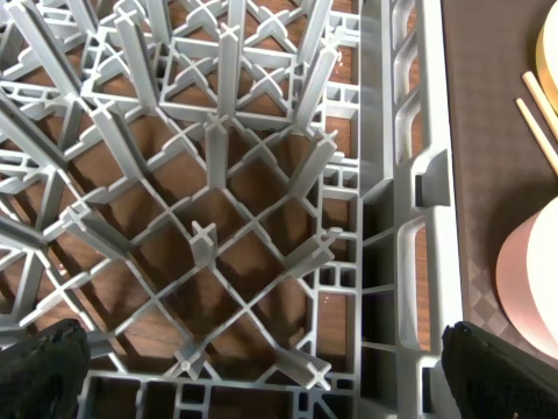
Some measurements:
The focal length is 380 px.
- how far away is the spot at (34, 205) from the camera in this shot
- 23.9 centimeters.
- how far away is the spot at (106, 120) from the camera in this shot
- 17.4 centimeters.
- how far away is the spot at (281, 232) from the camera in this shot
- 25.9 centimeters.
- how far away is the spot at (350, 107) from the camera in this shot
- 28.4 centimeters.
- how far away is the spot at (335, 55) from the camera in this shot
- 19.9 centimeters.
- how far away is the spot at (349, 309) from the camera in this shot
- 25.0 centimeters.
